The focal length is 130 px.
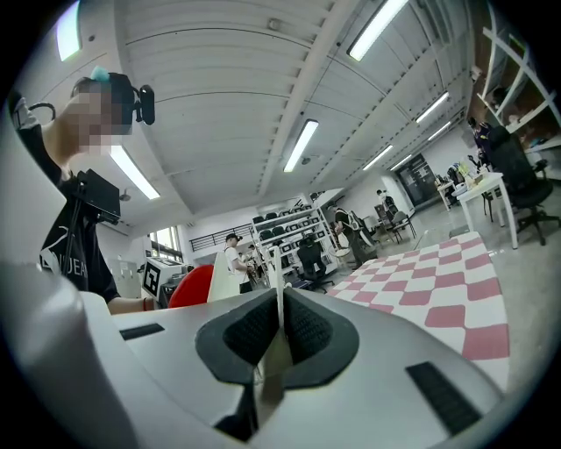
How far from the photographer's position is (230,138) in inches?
74.95

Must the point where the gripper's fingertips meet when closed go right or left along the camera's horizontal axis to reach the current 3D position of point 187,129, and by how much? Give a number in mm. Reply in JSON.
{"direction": "left", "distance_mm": 1325}

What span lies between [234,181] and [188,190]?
108.0cm

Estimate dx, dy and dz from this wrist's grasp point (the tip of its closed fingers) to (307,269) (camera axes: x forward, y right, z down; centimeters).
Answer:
(246.7, 52.7, 88.6)

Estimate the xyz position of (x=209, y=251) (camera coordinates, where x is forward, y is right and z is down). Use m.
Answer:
(5.559, -3.271, 1.276)

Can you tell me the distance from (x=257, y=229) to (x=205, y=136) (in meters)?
2.254

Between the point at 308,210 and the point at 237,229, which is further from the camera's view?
the point at 237,229

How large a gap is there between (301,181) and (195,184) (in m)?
3.163

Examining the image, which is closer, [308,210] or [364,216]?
[308,210]

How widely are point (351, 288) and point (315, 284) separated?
97.51 inches

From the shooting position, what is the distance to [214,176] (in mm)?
2575

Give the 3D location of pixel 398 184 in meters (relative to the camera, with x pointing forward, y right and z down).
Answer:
(4.712, 5.275, -1.752)

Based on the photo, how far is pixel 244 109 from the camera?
1.511 metres

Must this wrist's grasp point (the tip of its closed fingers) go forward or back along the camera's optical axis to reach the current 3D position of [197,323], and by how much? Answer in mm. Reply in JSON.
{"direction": "back", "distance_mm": 48}

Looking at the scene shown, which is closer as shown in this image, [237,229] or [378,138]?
[378,138]

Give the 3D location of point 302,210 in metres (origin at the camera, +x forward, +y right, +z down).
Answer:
(3.951, 0.643, -0.376)

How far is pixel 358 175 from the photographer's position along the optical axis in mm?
4853

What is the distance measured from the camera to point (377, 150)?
3.856 metres

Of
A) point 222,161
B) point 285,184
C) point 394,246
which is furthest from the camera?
point 285,184

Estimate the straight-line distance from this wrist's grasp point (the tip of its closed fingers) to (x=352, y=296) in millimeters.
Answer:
499

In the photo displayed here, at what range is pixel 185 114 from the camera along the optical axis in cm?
119.6

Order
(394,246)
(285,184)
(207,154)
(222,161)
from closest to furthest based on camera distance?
(207,154) < (222,161) < (394,246) < (285,184)

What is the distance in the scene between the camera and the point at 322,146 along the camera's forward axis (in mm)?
2924

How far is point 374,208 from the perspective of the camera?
4793mm

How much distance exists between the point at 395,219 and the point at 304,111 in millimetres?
3659

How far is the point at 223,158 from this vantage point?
7.322 ft

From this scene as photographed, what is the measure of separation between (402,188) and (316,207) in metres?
4.498
